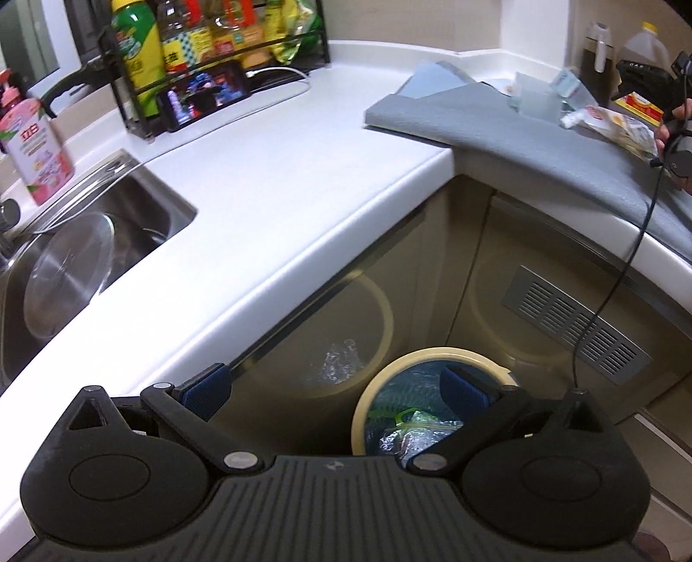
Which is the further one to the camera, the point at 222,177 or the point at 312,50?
the point at 312,50

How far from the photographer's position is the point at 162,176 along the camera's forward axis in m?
0.341

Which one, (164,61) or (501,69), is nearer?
(164,61)

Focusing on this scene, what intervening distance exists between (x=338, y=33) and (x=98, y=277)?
0.646 meters

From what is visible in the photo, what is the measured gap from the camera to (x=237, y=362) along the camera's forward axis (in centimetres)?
22.2

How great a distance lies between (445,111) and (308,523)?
1.179 ft

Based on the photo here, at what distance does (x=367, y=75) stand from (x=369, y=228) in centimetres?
43.6

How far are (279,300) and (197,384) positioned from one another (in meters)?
0.112

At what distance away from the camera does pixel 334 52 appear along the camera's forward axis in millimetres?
567

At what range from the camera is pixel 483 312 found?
0.473 metres

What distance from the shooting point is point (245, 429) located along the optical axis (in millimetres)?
285

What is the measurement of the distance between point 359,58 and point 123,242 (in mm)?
563

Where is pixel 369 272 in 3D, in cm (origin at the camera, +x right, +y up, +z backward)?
(3.1, 1.7, -30.8)

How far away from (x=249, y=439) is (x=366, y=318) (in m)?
0.185

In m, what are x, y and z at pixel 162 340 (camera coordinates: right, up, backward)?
(-0.111, -0.032, -0.183)

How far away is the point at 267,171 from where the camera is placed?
298mm

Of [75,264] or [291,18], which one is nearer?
[75,264]

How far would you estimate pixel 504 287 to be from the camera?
40.5 cm

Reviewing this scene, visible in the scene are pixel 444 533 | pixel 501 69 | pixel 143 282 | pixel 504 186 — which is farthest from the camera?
pixel 501 69

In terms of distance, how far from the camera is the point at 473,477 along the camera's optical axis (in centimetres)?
5.2

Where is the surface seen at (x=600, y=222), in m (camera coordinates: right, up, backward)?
(0.247, 0.064, -0.222)

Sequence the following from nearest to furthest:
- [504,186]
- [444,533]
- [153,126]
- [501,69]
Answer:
[444,533] → [504,186] → [153,126] → [501,69]

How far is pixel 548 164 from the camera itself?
0.231 m
